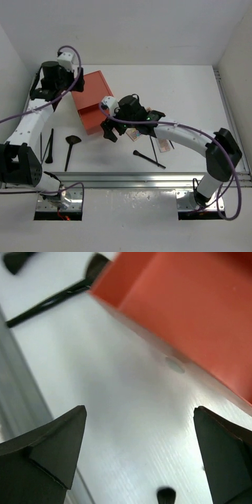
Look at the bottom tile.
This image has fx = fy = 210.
dist the pulled-out drawer at pixel [218, 321] to pixel [153, 356] = 10.7 cm
measured depth of the pulled-out drawer at pixel [218, 321] = 20.5 cm
pixel [205, 464] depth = 12.1 cm
lens-to-pixel [247, 384] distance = 19.6 cm
pixel [153, 356] distance to camera = 29.1 cm
depth of pixel [129, 371] = 29.7 cm
